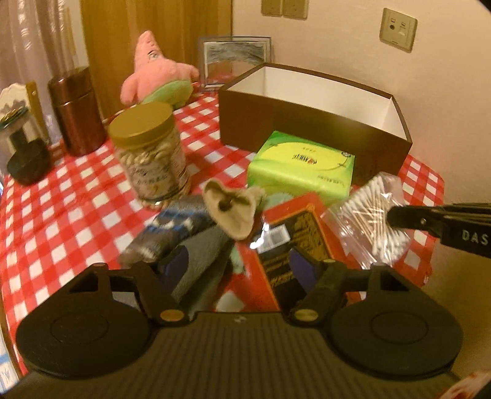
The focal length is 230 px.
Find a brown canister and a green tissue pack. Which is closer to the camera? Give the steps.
Brown canister: pixel (77, 110), depth ~ 37.6 cm
Green tissue pack: pixel (299, 166), depth ~ 27.8 cm
Depths: 27.8 < 37.6
Closer to the camera: green tissue pack
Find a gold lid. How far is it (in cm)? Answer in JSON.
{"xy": [143, 122], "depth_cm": 26.2}
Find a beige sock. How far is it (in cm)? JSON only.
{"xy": [230, 209], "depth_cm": 22.3}
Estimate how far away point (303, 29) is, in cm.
50.0
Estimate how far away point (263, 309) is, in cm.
22.2
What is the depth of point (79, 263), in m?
0.260
